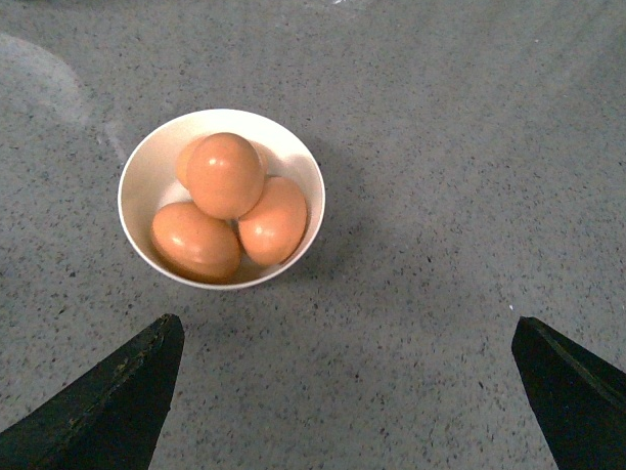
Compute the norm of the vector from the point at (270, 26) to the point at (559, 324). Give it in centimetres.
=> 33.5 cm
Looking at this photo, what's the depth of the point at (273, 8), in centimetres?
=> 37.2 cm
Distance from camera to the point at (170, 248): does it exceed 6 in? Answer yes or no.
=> yes
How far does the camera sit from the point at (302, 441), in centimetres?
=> 22.9 cm
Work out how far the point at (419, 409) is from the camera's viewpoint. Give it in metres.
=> 0.246 m
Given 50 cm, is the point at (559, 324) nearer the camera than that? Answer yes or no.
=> yes
